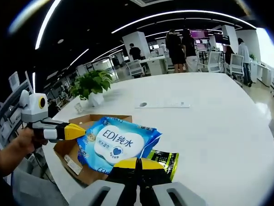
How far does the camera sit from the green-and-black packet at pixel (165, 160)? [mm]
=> about 231 mm
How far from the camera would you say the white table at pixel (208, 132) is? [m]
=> about 0.251 m
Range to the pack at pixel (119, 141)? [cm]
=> about 16.5 cm
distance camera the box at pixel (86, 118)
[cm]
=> about 50.7 cm
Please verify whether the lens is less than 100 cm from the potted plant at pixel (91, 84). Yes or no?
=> yes
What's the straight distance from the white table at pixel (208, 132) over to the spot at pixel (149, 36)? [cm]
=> about 702.4 cm
